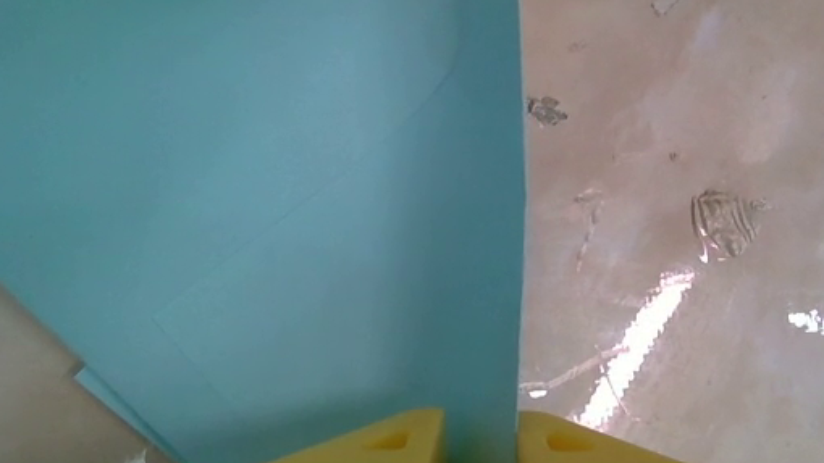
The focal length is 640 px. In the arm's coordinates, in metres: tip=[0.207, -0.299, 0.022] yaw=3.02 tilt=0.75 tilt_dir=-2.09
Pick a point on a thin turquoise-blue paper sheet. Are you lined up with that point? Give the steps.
Thin turquoise-blue paper sheet: pixel (246, 154)
Spot straight below the gripper: (460, 433)
Error right in the image ≈ -0.037 m
Error up in the image ≈ 0.044 m
Image right, in the arm's axes = (cos(yaw), sin(yaw)) = (cos(3.02), sin(3.02)) = (-0.993, 0.121)
Image up, in the arm's axes = (-sin(yaw), cos(yaw)) = (-0.121, -0.993)
Move = error right × image right + error up × image up = -0.037 × (-0.993, 0.121) + 0.044 × (-0.121, -0.993) = (0.031, -0.048) m
Goal = tip + move = (0.207, -0.299) + (0.031, -0.048) = (0.238, -0.347) m
Length of the move = √(0.031² + (-0.048)²) = 0.057 m
Lined up (within 0.02 m)? 0.057 ≥ 0.02, so no
